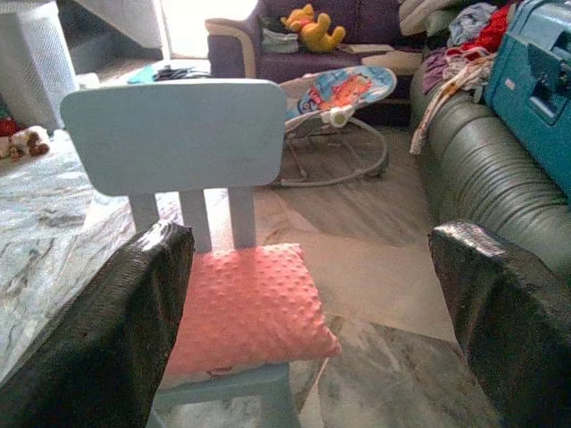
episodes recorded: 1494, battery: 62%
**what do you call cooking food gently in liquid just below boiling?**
simmering

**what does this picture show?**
a gripper's view of a lived-in living room, with a small chair holding a pink cushion in front and a baby bouncer and sofas behind it.

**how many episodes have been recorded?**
1494 episodes have been recorded.

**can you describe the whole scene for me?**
it's a living room with a marbled floor, and a small pale chair with a bumpy pink cushion on its seat sits up front. behind it there's a baby bouncer and a dark purple sofa with a yellow stuffed toy on it. on the right, a grey-green couch holds a pile of clothes and a teal case, and two dark gripper fingers poke in from the sides.

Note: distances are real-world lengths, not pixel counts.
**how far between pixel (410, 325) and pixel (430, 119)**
Straight line: 0.624 m.

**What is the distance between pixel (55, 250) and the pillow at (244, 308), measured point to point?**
I'd say 0.893 m.

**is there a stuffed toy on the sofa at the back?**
yes, a yellow one

